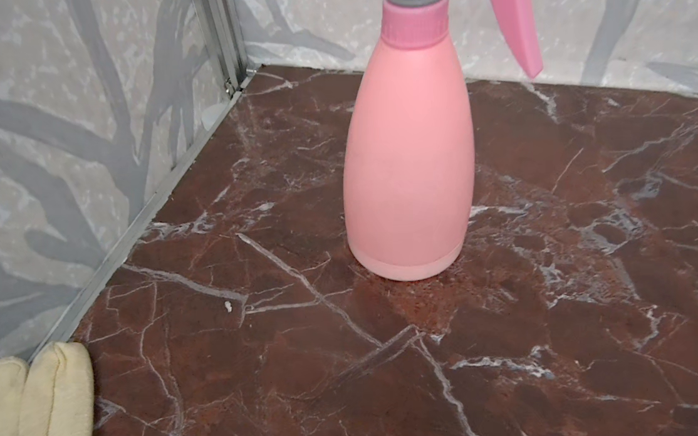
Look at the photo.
Quick one: depth of the spot at column 442, row 414, in m? -> 0.221 m.
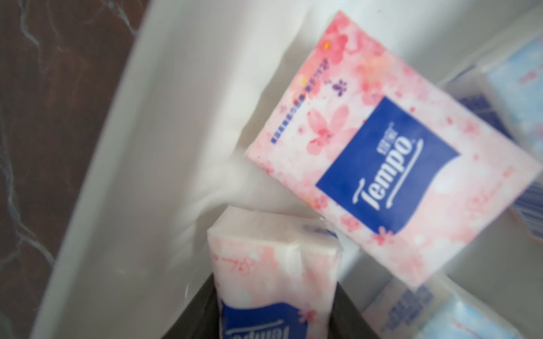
Quick one: depth of the spot at column 392, row 118, in m? -> 0.057 m.
